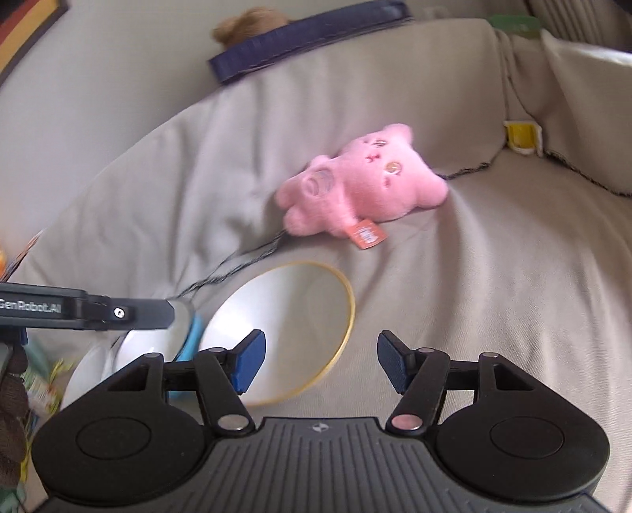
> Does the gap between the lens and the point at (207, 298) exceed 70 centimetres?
No.
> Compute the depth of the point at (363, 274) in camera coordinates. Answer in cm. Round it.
34 centimetres.
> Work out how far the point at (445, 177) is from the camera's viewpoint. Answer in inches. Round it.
17 inches.
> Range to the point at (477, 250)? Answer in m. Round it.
0.29 metres.
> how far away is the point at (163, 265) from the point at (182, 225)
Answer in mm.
95 millimetres.
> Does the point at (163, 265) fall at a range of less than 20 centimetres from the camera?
No.
